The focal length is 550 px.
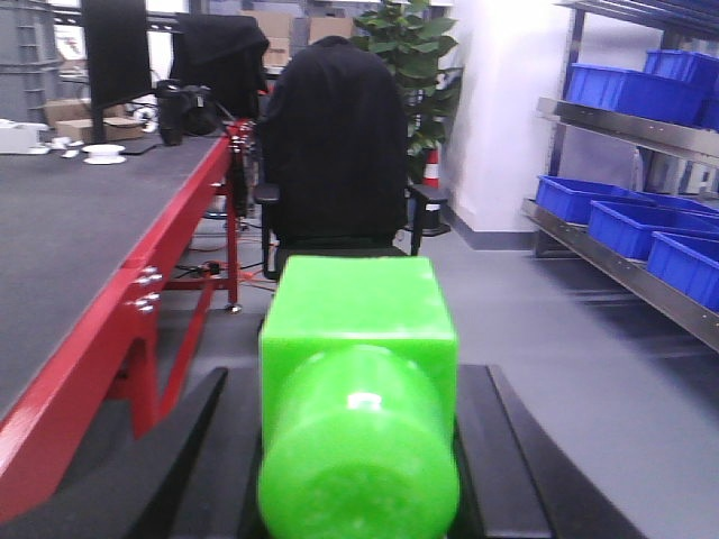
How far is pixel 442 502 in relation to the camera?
3.05 inches

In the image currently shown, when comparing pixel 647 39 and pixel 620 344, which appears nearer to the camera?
pixel 620 344

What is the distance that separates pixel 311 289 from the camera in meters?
0.102

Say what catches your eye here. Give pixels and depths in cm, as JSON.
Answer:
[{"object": "green block", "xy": [360, 326], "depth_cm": 9.0}]

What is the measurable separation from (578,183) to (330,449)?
301.1 centimetres

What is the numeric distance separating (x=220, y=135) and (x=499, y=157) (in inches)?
61.83

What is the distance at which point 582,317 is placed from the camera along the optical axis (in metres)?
2.458

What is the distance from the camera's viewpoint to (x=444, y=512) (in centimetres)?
7.8

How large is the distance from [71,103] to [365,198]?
111.7 centimetres

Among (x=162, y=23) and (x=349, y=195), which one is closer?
(x=349, y=195)

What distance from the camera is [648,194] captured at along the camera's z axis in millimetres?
2833

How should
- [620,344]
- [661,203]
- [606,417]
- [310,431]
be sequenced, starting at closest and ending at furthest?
[310,431]
[606,417]
[620,344]
[661,203]

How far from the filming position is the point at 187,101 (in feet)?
6.528

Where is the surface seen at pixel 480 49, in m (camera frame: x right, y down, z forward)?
(0.729, -1.064, 3.052)

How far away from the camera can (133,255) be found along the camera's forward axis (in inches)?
38.23

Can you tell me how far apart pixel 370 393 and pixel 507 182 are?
3.087m

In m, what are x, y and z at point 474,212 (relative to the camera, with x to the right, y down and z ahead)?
(0.716, -0.175, 3.112)

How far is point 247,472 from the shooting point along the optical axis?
3.38 inches
